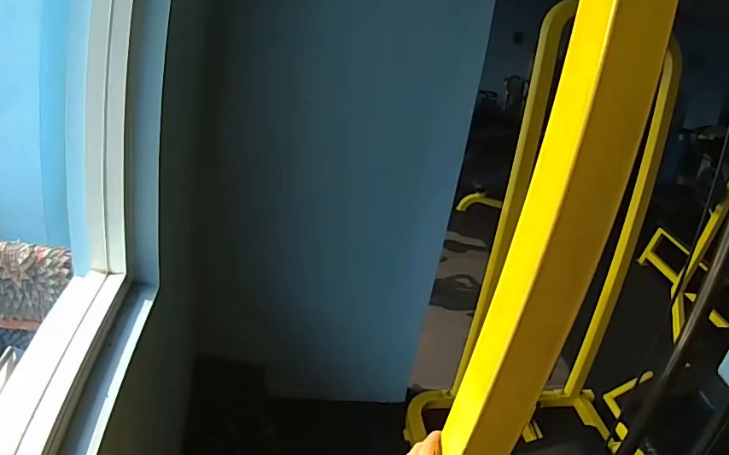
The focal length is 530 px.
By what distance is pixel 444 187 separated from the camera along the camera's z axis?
6.130 feet

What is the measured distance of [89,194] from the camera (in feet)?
3.668

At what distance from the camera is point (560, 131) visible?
0.406 metres

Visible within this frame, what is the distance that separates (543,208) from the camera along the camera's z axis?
0.418 meters

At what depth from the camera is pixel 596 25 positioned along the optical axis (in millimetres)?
356

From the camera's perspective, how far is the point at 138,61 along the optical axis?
1022mm

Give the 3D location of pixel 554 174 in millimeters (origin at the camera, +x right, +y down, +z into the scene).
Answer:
(154, -43, 407)

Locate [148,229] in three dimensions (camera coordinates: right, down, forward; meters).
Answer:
(-0.516, 0.005, 1.189)

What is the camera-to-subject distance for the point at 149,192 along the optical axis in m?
1.151

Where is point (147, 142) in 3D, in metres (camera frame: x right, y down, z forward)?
(-0.491, -0.192, 1.110)

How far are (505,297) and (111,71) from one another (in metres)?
0.956

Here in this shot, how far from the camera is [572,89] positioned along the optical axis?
1.283 feet

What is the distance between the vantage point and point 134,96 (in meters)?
1.051
